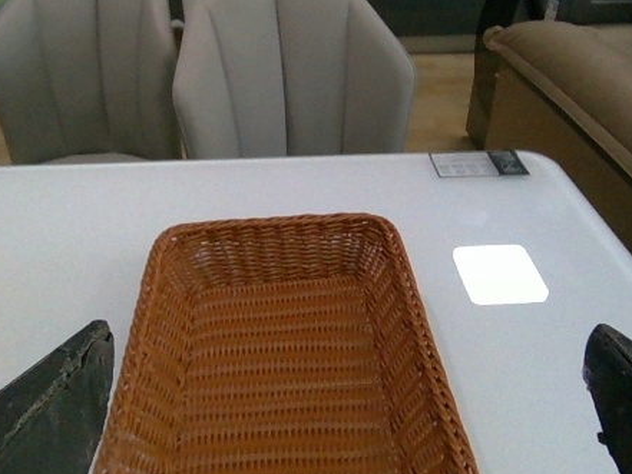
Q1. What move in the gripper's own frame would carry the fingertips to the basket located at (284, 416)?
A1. 2.3 cm left; 30.4 cm down; 23.9 cm forward.

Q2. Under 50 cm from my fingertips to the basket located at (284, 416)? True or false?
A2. True.

